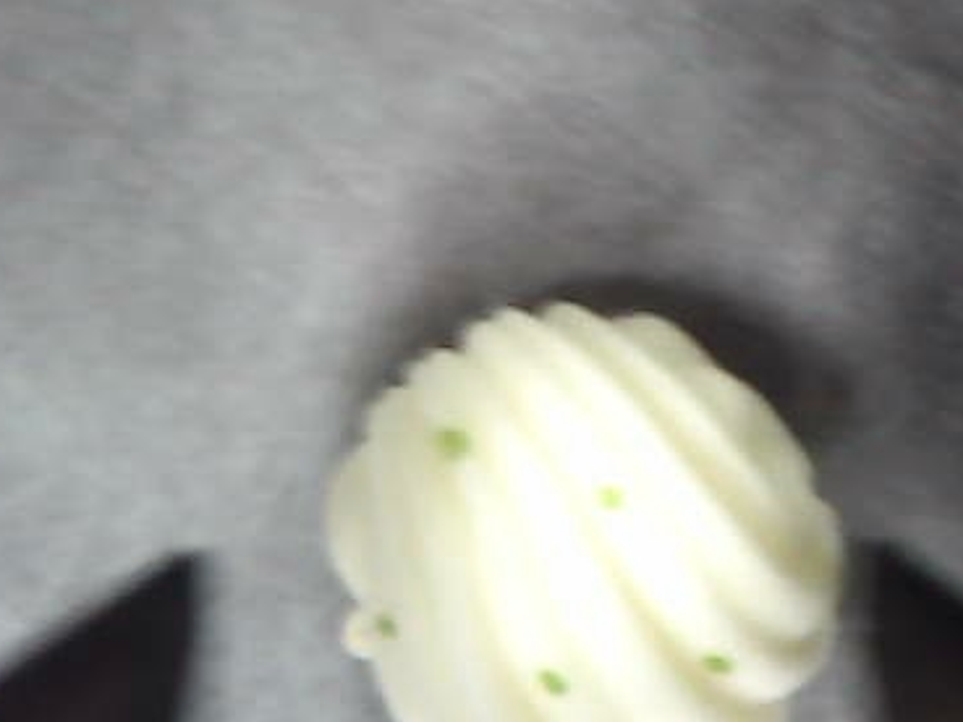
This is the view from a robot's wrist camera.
Q: How much left-right adjustment before the fingers are lined up with the twisted bun (mm)?
A: right by 4 mm
Q: What is the depth value of the twisted bun (mm)?
A: 113 mm
